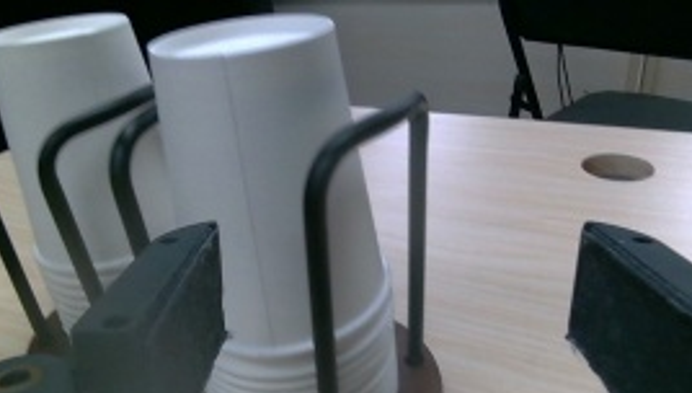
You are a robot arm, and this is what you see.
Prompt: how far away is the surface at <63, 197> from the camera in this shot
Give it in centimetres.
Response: Maybe 19 cm.

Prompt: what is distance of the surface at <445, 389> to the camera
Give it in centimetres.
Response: Around 23 cm.

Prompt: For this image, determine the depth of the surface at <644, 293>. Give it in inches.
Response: Roughly 3 in from the viewpoint.

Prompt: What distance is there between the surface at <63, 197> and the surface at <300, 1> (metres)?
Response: roughly 1.67 m

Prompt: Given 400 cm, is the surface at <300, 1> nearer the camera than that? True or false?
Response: true

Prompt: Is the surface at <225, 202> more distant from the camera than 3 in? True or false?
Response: true

